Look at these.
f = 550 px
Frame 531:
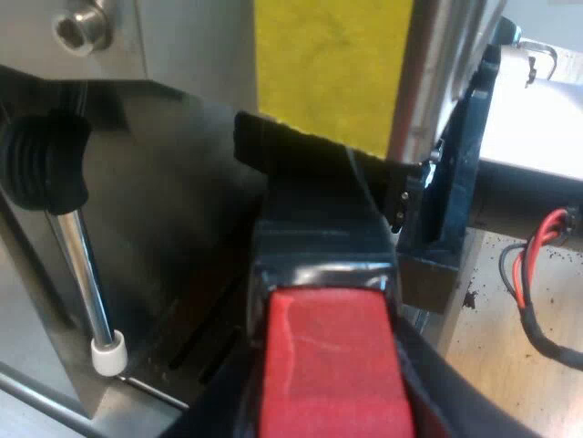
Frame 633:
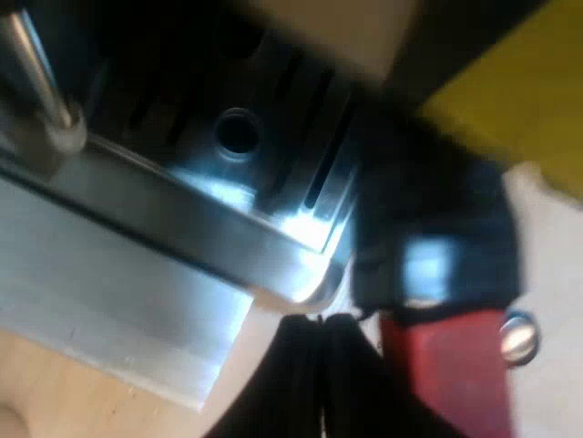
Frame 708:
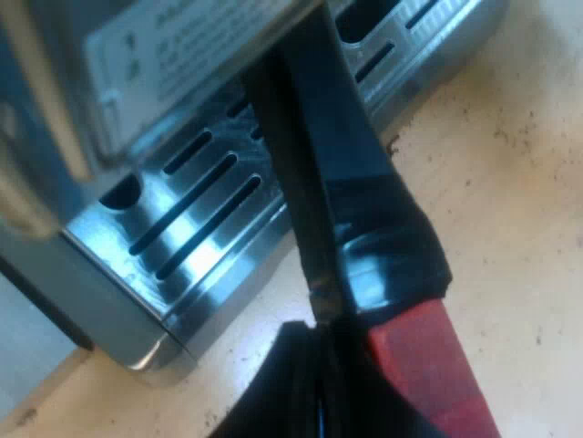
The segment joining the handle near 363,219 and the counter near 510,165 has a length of 30 cm.
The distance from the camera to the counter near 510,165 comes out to 38 cm.
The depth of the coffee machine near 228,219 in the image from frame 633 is 23 cm.
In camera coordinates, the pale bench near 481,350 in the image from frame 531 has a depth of 34 cm.
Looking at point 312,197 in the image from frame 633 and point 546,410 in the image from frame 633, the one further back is point 546,410 in the image from frame 633.
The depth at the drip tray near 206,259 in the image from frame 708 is 25 cm.
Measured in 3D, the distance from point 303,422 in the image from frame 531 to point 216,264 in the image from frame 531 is 23 cm.
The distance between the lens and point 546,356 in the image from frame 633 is 32 cm.
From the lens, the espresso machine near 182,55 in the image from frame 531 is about 11 cm away.
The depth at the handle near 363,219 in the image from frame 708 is 11 cm.
